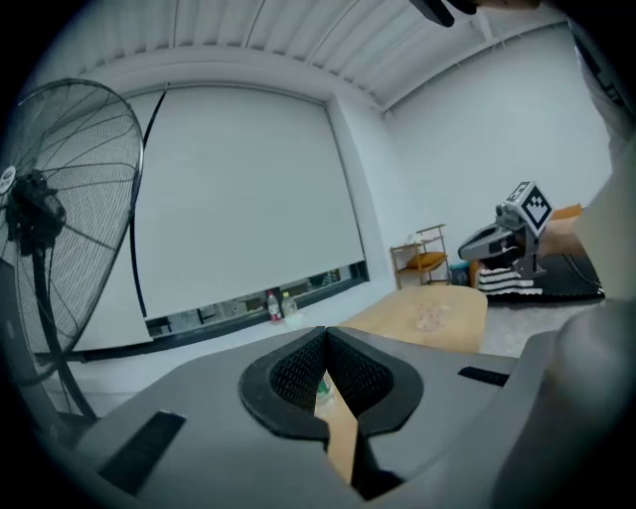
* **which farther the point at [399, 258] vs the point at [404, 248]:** The point at [399, 258].
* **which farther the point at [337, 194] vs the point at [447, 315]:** The point at [337, 194].
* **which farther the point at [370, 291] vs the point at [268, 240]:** The point at [370, 291].
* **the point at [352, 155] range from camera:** 1.30 m.
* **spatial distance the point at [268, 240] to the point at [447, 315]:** 1.03 m.
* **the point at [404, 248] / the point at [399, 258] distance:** 0.23 m.
